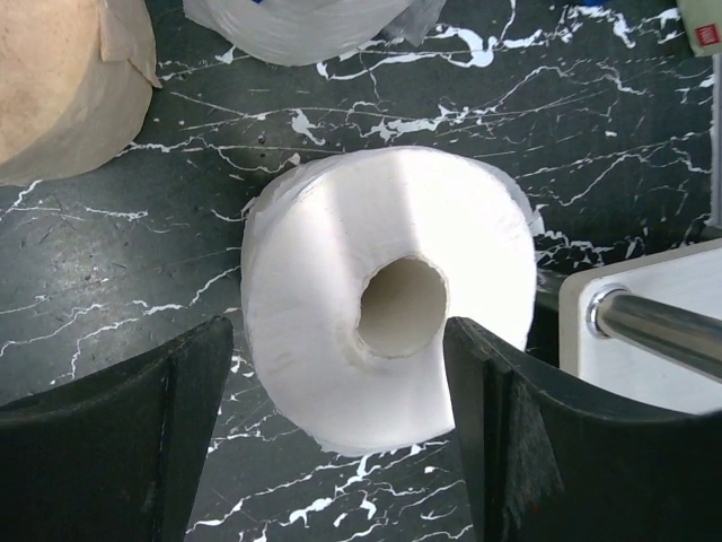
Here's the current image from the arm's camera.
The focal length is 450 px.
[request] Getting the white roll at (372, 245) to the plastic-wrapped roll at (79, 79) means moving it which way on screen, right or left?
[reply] left
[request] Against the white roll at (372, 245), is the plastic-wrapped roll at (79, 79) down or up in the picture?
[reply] up
